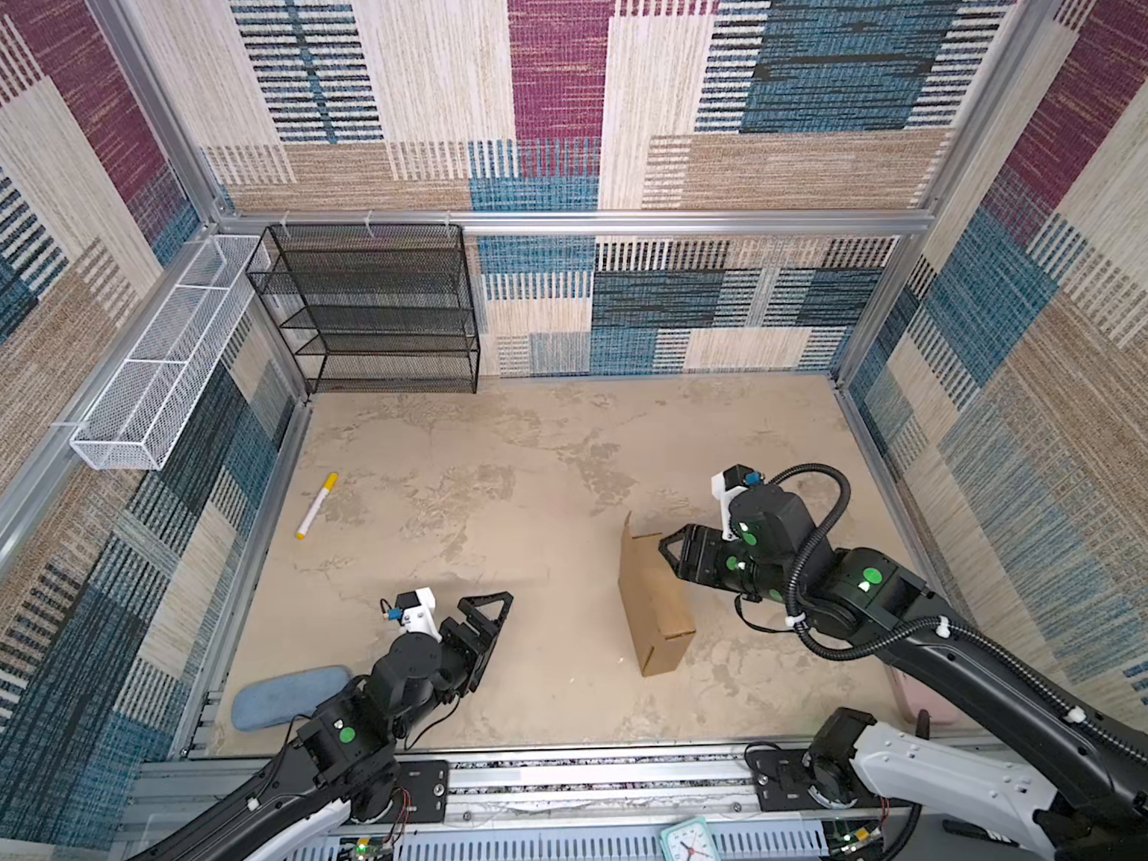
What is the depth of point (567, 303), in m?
1.14
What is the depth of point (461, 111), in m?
0.84
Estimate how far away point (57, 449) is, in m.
0.62
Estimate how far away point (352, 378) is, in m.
1.24
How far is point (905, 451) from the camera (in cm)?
108.8
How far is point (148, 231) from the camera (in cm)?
81.1
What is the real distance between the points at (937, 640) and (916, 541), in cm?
68.3
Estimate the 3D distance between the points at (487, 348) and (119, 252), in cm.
63.6
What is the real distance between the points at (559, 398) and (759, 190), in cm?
53.8
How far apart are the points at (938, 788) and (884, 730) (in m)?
0.09
